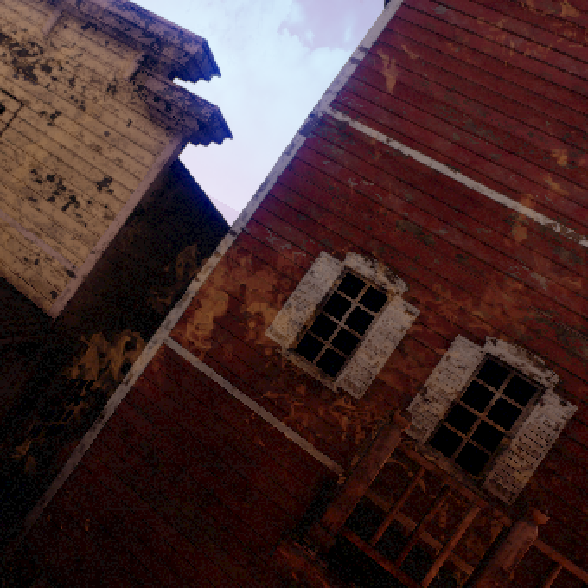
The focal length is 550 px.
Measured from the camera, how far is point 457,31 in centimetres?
805

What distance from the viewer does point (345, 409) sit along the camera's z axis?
7.19 meters

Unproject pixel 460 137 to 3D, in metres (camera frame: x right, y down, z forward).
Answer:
(2.15, -2.09, 7.73)

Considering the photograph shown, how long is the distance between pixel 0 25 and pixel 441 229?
8175mm

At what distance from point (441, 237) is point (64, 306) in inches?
211

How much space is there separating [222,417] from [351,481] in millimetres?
3627

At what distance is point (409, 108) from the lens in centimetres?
791

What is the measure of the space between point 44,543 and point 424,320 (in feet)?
19.6

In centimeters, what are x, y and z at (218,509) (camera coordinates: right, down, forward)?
(-102, 279, 712)

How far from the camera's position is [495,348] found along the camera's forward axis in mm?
7077

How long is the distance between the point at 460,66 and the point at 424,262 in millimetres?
2807

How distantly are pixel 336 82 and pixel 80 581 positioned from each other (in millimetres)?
7794

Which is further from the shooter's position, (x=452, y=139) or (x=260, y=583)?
(x=452, y=139)

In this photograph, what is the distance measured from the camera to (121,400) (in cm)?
754

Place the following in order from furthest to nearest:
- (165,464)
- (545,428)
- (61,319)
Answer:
(61,319)
(165,464)
(545,428)

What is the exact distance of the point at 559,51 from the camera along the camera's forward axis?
7.79 m

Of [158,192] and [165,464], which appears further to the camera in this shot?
[158,192]

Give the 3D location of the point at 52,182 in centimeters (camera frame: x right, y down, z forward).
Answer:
(-384, -177, 829)

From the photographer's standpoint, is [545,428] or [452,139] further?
[452,139]

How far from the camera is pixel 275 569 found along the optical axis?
6.89m

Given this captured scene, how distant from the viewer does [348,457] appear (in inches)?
278

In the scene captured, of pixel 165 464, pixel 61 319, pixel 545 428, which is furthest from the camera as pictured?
pixel 61 319

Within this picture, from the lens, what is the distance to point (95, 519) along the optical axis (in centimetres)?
727
